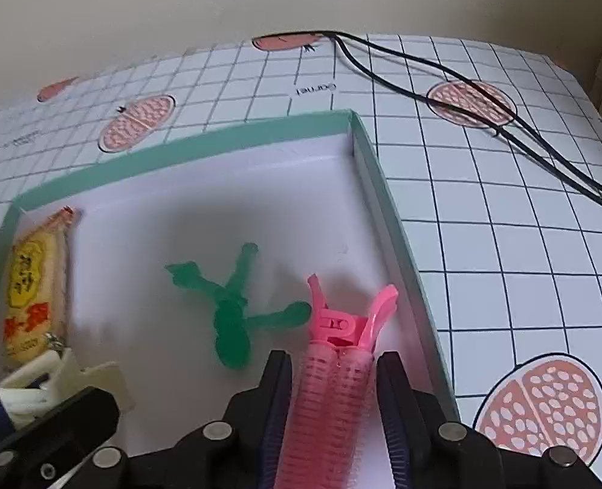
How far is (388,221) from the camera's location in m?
0.156

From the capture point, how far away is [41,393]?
96mm

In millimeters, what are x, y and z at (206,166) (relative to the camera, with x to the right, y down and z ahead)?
(-54, -45, 204)

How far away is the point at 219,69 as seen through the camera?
0.964 ft

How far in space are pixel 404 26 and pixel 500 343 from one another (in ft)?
1.098

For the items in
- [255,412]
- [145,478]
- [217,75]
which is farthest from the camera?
[217,75]

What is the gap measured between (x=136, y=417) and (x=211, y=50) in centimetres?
31.7

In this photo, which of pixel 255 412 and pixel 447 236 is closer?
pixel 255 412

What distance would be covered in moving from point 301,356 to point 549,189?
0.554 ft

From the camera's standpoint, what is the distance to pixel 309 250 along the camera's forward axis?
17.5 cm

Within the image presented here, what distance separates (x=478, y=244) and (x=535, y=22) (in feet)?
1.026

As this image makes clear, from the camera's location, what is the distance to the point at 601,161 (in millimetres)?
190

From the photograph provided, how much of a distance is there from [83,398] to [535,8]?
46.6 centimetres

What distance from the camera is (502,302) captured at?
15.0cm

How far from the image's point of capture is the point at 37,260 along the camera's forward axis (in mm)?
162

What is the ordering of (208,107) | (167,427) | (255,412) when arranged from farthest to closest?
(208,107) > (167,427) > (255,412)

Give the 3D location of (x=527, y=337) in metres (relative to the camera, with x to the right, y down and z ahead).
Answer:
(0.100, 0.041, 0.139)

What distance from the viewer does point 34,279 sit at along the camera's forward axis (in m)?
0.155

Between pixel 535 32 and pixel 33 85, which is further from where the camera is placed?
pixel 33 85

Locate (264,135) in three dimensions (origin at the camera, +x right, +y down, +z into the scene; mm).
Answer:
(-20, -59, 196)

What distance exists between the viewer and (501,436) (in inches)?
4.65

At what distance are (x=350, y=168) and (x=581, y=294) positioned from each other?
0.462ft

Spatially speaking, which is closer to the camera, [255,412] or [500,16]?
[255,412]
